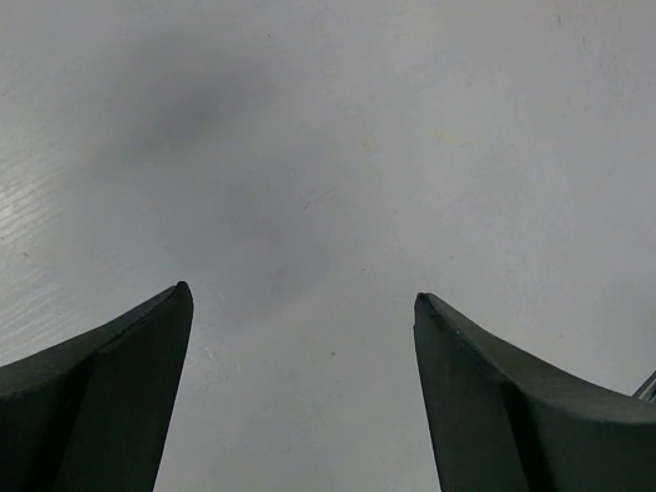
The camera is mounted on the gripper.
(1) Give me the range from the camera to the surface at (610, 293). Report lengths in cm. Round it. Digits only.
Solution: 50
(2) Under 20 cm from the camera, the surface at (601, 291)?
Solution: no
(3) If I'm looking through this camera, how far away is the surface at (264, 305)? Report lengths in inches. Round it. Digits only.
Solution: 13
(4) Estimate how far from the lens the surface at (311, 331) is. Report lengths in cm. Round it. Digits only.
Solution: 35
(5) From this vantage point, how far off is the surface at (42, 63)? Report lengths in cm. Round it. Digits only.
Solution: 25
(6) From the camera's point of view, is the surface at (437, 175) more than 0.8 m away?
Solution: no
